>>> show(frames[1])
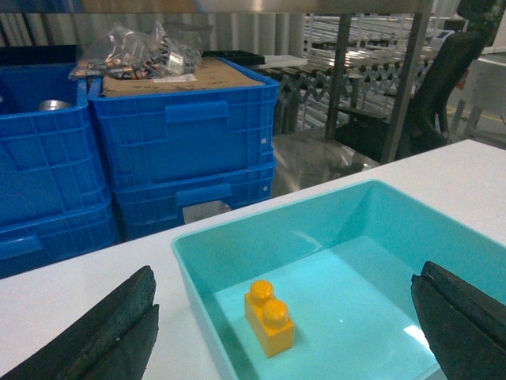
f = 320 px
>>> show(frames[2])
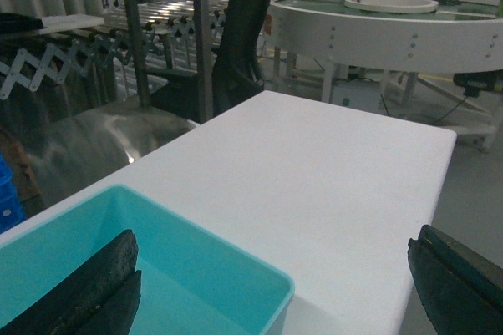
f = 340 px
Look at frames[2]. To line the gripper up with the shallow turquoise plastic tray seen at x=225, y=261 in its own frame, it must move 16.5 cm down.
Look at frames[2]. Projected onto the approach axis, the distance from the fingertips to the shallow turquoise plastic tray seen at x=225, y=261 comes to 14.1 cm.
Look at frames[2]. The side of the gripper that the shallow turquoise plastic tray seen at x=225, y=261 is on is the left.
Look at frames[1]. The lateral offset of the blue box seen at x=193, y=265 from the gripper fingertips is 8.6 cm left.
